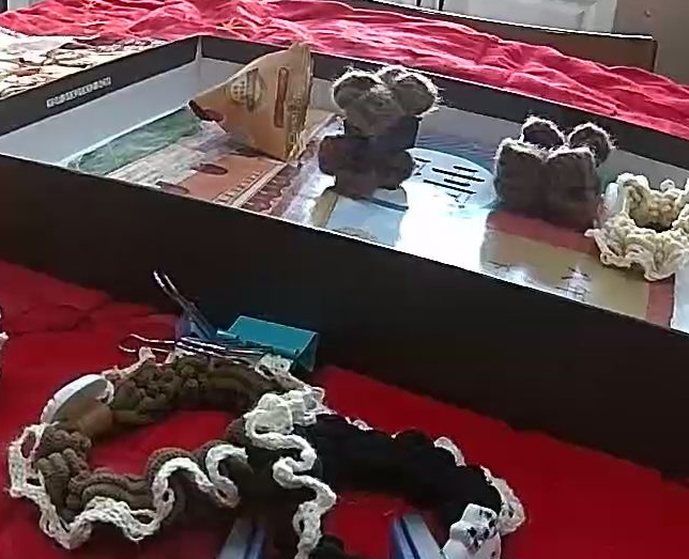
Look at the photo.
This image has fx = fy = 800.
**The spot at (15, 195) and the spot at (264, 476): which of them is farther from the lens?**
the spot at (15, 195)

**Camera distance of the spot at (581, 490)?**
197 mm

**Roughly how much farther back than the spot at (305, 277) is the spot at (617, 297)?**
53 mm

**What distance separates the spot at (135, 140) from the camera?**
380 mm

